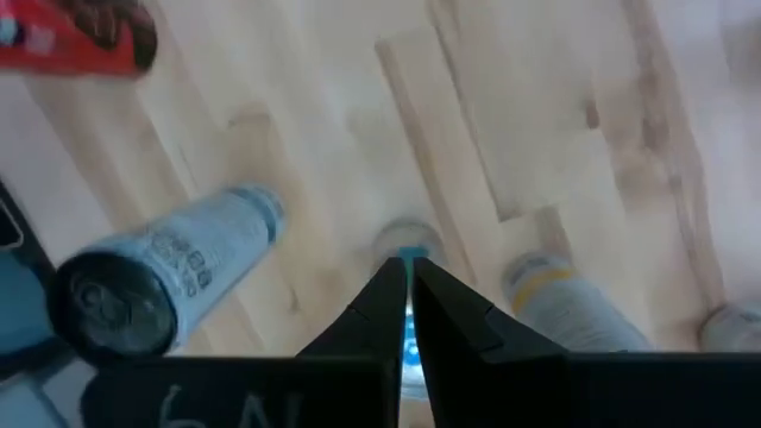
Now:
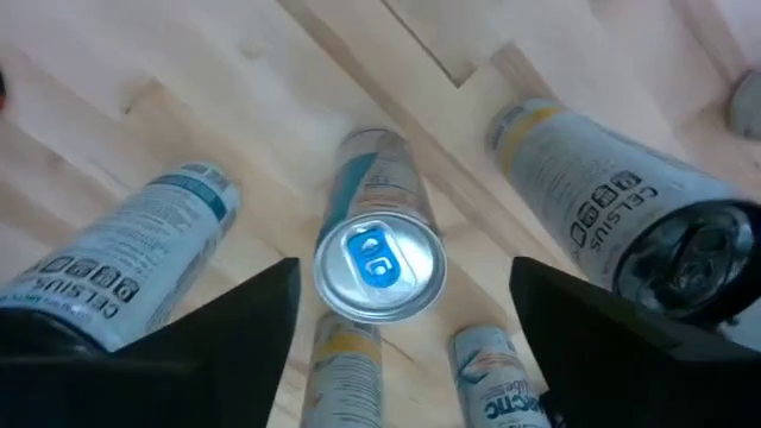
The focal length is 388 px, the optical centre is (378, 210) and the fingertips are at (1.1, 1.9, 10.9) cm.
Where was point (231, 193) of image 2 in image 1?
[282, 223]
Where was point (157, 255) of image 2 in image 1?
[228, 256]
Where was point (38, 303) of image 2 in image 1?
[151, 263]
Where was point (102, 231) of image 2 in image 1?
[195, 219]
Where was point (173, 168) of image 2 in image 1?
[244, 183]
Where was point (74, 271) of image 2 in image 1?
[177, 246]
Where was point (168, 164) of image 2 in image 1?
[239, 178]
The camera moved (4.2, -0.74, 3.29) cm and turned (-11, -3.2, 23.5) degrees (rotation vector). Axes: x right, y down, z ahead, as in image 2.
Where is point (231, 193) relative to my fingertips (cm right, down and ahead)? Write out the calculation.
Match in image 1: (282, 223)
Lens distortion: small
Without the rotation = (282, 223) rotated by (11, 3.2, -23.5) degrees = (302, 183)
Shift in x = 302 - 231 = 71 px
Pixels from centre = 302 - 378 = -76 px
Depth = (focal length * move right - pixels from centre * move ahead) / shift = (388 * 4.2 - (-76) * 3.29) / 71 = (1629.6 - (-250.04)) / 71 = 1879.64 / 71 = 26.5 cm
Right of the camera = (x - centre x) * depth / focal length = (231 - 378) * 26.5 / 388 = -10.0 cm
Down from the camera = (y - centre y) * depth / focal length = (193 - 210) * 26.5 / 388 = -1.2 cm
Offset = (right, down, depth) - fingertips = (-10.0, -1.2, 26.5) - (1.1, 1.9, 10.9) = (-11.1, -3.1, 15.6) cm
If I closed now, would that point be between the fingertips? no
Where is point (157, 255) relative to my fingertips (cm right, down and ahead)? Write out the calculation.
Match in image 1: (228, 256)
Lens distortion: small
Without the rotation = (228, 256) rotated by (11, 3.2, -23.5) degrees = (269, 233)
Shift in x = 269 - 157 = 112 px
Pixels from centre = 269 - 378 = -109 px
Depth = (focal length * move right - pixels from centre * move ahead) / shift = (388 * 4.2 - (-109) * 3.29) / 112 = (1629.6 - (-358.61)) / 112 = 1988.21 / 112 = 17.8 cm
Right of the camera = (x - centre x) * depth / focal length = (157 - 378) * 17.8 / 388 = -10.1 cm
Down from the camera = (y - centre y) * depth / focal length = (255 - 210) * 17.8 / 388 = 2.1 cm
Offset = (right, down, depth) - fingertips = (-10.1, 2.1, 17.8) - (1.1, 1.9, 10.9) = (-11.2, 0.2, 6.9) cm
If I closed now, would that point be between the fingertips? no
